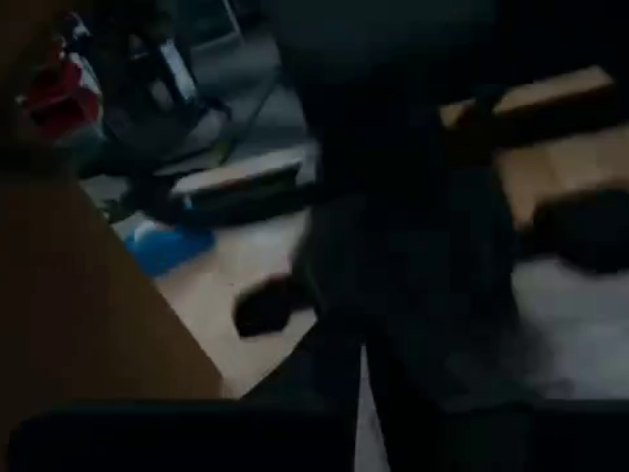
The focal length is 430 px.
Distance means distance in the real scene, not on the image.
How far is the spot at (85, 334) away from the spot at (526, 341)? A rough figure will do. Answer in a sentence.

It comes to 12 inches.

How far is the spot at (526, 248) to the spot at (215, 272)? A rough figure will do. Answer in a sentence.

It's about 18 inches.

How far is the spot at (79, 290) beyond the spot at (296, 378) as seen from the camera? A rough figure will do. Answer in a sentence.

The gap is 8 inches.

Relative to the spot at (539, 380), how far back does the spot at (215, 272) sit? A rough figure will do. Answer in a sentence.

The gap is 11 inches.

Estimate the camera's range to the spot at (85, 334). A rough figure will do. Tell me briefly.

10 inches.

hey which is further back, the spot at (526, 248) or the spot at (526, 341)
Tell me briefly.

the spot at (526, 341)

